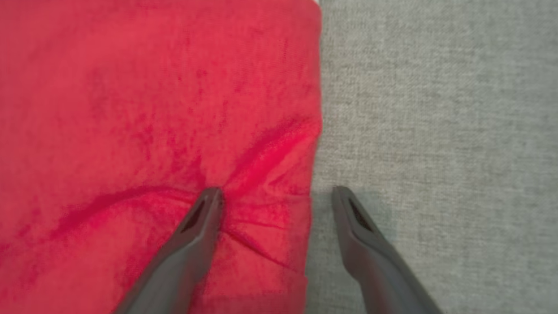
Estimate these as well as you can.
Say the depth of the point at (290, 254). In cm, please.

I'd say 9.4 centimeters.

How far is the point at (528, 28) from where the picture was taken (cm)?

That's 10.5 centimeters.

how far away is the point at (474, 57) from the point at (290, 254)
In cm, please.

That's roughly 9.7 centimeters.

